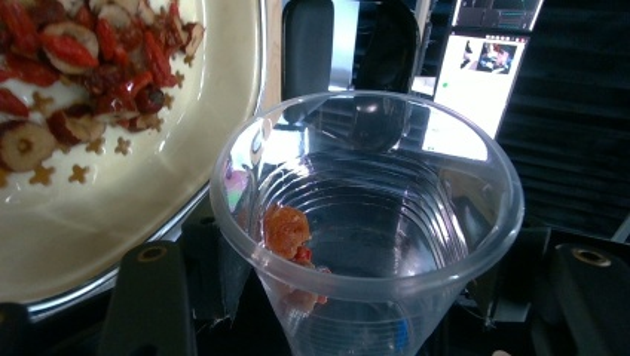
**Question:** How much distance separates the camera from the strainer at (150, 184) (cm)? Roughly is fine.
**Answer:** ~13cm

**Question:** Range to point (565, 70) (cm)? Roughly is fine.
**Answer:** ~188cm

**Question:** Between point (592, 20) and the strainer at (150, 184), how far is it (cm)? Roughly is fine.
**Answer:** ~240cm

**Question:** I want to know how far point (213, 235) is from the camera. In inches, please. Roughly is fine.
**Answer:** ~3in

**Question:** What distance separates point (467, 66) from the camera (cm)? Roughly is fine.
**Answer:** ~171cm

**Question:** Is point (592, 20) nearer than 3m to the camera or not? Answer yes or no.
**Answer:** yes

